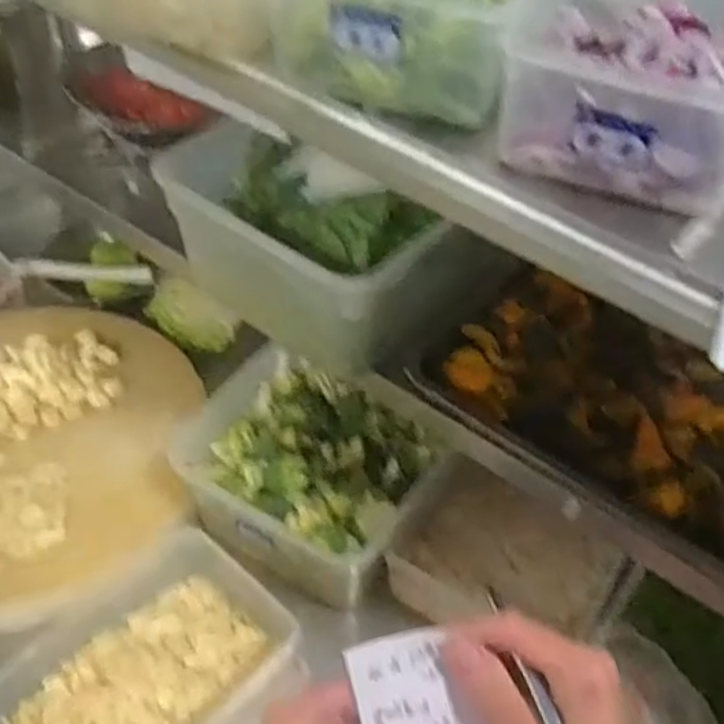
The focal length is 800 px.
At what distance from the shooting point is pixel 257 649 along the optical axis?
0.947m

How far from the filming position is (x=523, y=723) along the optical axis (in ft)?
1.309

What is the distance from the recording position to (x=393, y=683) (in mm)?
433

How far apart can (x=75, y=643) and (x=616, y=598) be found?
61.4 centimetres

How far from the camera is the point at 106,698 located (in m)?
0.856

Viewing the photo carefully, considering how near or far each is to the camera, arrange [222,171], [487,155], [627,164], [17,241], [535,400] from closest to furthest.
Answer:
[627,164] < [487,155] < [535,400] < [222,171] < [17,241]

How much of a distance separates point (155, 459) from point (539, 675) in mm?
719

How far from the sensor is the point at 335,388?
3.661 feet

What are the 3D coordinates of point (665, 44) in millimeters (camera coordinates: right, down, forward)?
(247, -257, 641)

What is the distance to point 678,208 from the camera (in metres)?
0.586

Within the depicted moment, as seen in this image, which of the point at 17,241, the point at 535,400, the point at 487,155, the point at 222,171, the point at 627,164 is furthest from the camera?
the point at 17,241

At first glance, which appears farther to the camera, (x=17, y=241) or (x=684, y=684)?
(x=17, y=241)

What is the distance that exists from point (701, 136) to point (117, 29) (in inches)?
20.00

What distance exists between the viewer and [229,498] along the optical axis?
0.960 meters

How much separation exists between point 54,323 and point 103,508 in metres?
0.332

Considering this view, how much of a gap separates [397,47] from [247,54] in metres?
0.146

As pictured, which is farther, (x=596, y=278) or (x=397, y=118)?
(x=397, y=118)

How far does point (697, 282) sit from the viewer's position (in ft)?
1.768

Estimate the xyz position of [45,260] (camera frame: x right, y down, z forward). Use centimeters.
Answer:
(-49.7, -15.9, 131.6)

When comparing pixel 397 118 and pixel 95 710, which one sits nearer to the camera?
pixel 397 118

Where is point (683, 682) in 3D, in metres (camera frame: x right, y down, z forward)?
(0.338, 0.336, 0.799)

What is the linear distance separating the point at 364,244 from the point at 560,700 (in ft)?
1.676

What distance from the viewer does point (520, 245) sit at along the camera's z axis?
63.0cm
